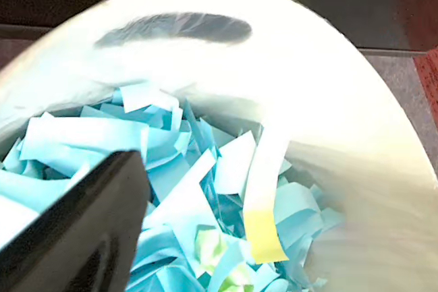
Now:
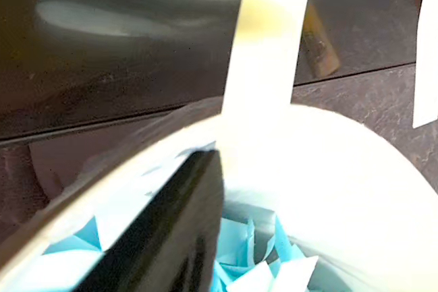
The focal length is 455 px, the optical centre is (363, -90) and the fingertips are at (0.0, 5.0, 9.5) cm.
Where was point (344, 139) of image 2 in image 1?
[301, 27]
